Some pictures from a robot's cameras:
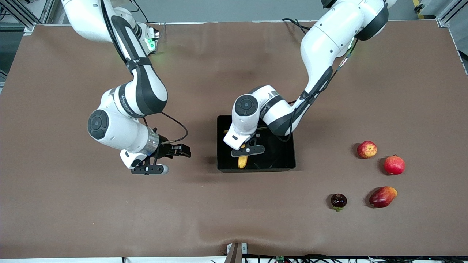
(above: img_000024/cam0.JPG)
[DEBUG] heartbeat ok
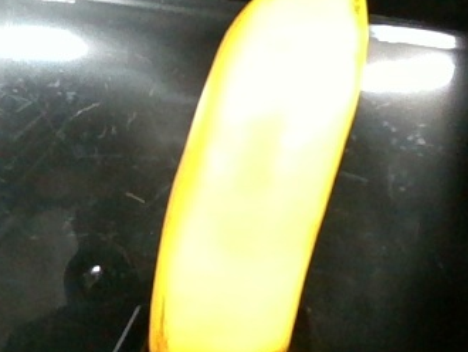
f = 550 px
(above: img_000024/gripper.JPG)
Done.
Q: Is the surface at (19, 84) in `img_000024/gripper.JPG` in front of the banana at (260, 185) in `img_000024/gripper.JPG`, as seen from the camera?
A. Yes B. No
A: B
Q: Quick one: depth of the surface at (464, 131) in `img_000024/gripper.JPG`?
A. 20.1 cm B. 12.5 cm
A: A
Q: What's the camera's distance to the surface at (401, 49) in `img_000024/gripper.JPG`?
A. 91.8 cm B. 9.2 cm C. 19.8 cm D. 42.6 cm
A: C
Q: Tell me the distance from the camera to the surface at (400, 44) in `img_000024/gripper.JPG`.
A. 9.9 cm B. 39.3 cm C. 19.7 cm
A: C
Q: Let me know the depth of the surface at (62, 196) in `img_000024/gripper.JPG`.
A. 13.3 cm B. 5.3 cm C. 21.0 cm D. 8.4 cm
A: C
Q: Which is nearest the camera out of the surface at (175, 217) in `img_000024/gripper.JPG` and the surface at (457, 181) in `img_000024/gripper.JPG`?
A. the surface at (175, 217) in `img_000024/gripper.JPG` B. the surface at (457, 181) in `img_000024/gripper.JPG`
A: A
